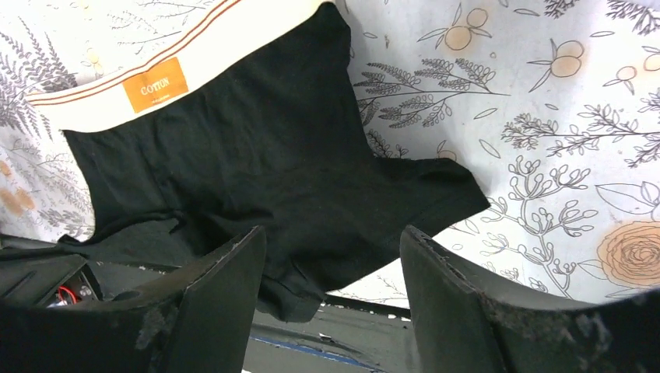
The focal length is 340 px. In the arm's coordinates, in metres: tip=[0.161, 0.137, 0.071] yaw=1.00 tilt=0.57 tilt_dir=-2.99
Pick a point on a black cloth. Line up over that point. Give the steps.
Black cloth: at (251, 155)
Where the gripper would land: (372, 179)
Offset right in the picture ≈ -0.083 m
Offset up in the picture ≈ 0.005 m
Picture right, in the arm's axes = (cos(yaw), sin(yaw)) = (cos(1.00), sin(1.00)) = (0.540, 0.841)
Picture up, in the arm's axes = (-sin(yaw), cos(yaw)) = (-0.841, 0.540)
Move = offset right * picture right + offset up * picture up = -0.083 * (0.540, 0.841) + 0.005 * (-0.841, 0.540) = (-0.049, -0.067) m
Target = tip + move = (0.161, 0.137) + (-0.049, -0.067) = (0.112, 0.070) m
Distance to move = sqrt((-0.049)^2 + (-0.067)^2) = 0.083 m
Lined up before moving (within 0.02 m)? 0.083 >= 0.02, so no
